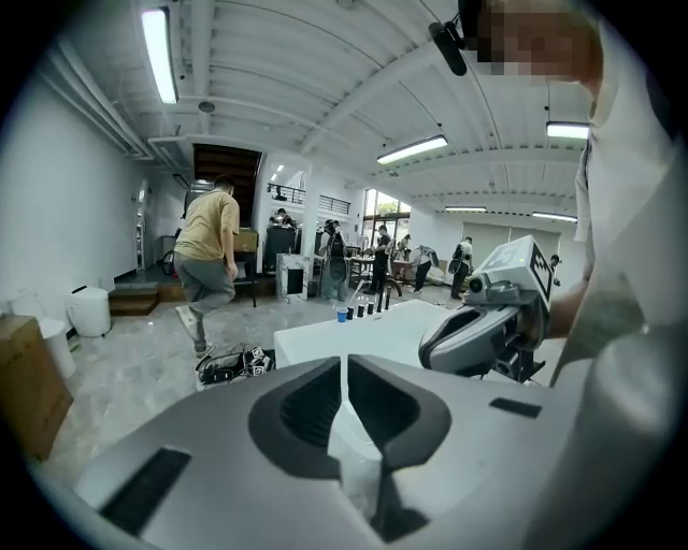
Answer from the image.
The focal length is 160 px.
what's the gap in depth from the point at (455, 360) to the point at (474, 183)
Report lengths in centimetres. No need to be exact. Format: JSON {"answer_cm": 275}
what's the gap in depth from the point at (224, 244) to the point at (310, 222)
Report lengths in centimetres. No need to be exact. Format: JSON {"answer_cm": 214}
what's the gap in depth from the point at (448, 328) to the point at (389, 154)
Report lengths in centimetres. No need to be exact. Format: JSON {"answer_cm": 202}
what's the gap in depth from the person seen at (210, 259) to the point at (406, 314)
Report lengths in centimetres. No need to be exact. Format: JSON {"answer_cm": 32}
